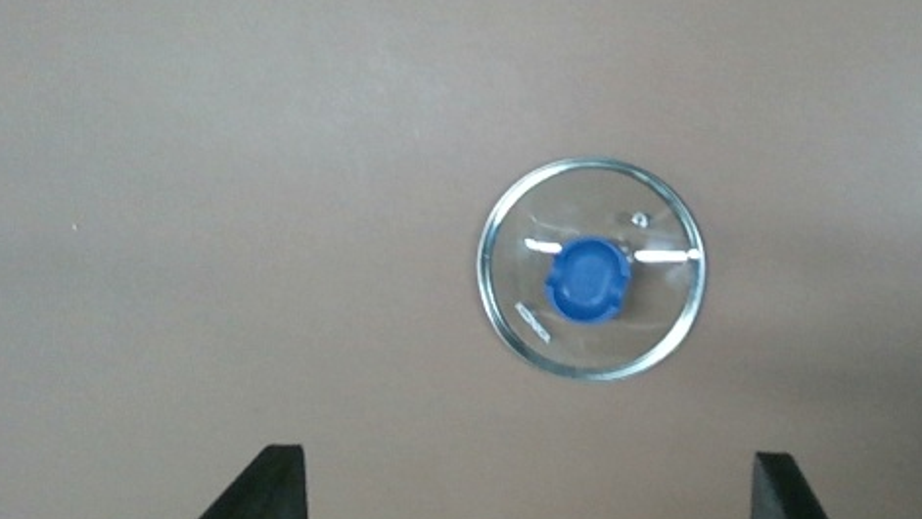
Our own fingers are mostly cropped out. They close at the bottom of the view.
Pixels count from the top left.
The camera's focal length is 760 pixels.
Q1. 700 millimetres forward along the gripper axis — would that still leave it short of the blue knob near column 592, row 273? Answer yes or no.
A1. No.

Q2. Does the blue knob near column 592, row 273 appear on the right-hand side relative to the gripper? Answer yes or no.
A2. Yes.

